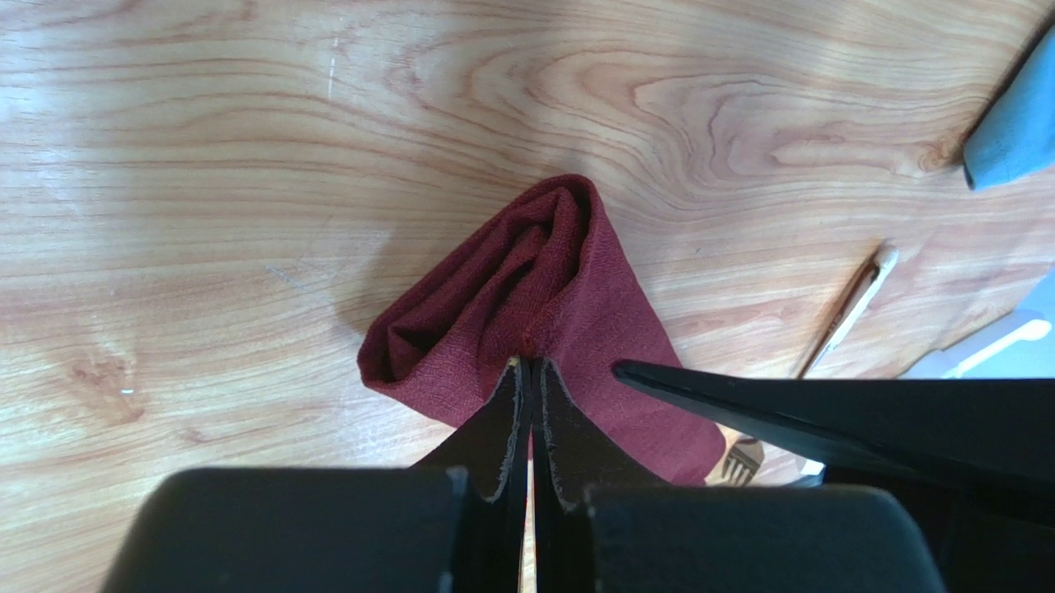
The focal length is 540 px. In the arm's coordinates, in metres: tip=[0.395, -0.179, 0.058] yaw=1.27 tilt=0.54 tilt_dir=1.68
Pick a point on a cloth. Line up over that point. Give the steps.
Cloth: at (532, 293)
Spot straight below the gripper: (502, 329)
Error right in the image ≈ 0.012 m
Error up in the image ≈ 0.007 m
Image right, in the arm's axes = (cos(yaw), sin(yaw)) = (cos(1.27), sin(1.27)) = (0.296, 0.955)
Image up, in the arm's axes = (-sin(yaw), cos(yaw)) = (-0.955, 0.296)
Move = error right × image right + error up × image up = 0.012 × (0.296, 0.955) + 0.007 × (-0.955, 0.296) = (-0.003, 0.014) m
New position = tip + move = (0.395, -0.179) + (-0.003, 0.014) = (0.392, -0.165) m
Length of the move = √((-0.003)² + 0.014²) = 0.014 m
Lined up already (within 0.02 m)? 0.014 < 0.02, so yes
